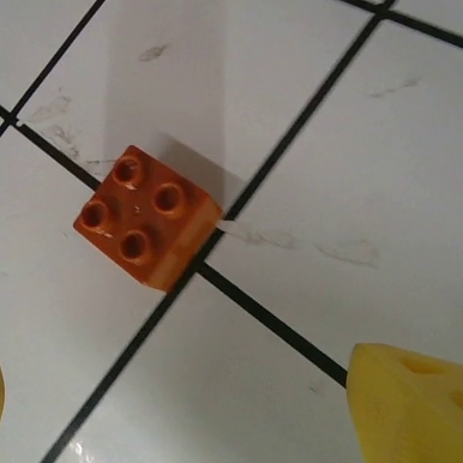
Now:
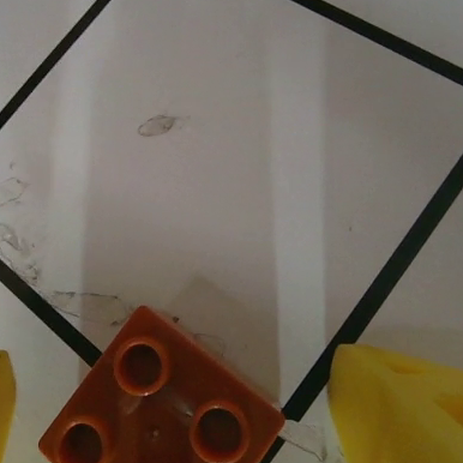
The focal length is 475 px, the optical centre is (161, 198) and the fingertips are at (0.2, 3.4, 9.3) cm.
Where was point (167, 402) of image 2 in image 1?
[144, 195]
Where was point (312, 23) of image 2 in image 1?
out of view
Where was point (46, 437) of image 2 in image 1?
[77, 219]
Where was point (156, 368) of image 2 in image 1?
[136, 173]
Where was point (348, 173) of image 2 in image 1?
[272, 68]
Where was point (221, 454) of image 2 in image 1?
[167, 208]
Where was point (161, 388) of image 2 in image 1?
[139, 184]
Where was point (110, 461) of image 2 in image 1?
[110, 220]
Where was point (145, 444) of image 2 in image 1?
[129, 212]
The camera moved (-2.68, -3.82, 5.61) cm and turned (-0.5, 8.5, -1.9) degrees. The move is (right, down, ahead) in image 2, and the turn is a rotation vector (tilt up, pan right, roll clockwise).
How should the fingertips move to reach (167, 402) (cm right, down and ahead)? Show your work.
Match in image 1: (144, 195)
Lens distortion: small
Corrected for the turn = (144, 195) rotated by (0.5, -8.5, 1.9) degrees = (73, 189)
Disparity in y = 189 - 402 = -213 px
Pixels from centre = 189 - 198 = -9 px
Depth = (focal length · move down - pixels from centre · move ahead) / disparity = (475 · (-3.82) - (-9) · 5.61) / (-213) = (-1814.5 - (-50.49)) / (-213) = -1764.01 / (-213) = 8.3 cm
Right of the camera = (x - centre x) · depth / focal length = (167 - 161) · 8.3 / 475 = 0.1 cm
Down from the camera = (y - centre y) · depth / focal length = (402 - 198) · 8.3 / 475 = 3.6 cm
Offset = (right, down, depth) - fingertips = (0.1, 3.6, 8.3) - (0.2, 3.4, 9.3) = (-0.1, 0.2, -1.0) cm
Is that point where the fingertips would close? yes
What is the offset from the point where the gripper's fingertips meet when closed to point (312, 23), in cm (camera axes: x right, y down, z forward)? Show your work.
Match in image 1: out of view, so can't triangulate
Depth by eye ≈ 11.7 cm
Right of the camera = (x - centre x) · depth / focal length = (312 - 161) · 11.7 / 475 = 3.7 cm
Down from the camera = (y - centre y) · depth / focal length = (23 - 198) · 11.7 / 475 = -4.3 cm
Offset = (right, down, depth) - fingertips = (3.7, -4.3, 11.7) - (0.2, 3.4, 9.3) = (3.5, -7.7, 2.4) cm
Is that point where the fingertips would close? no
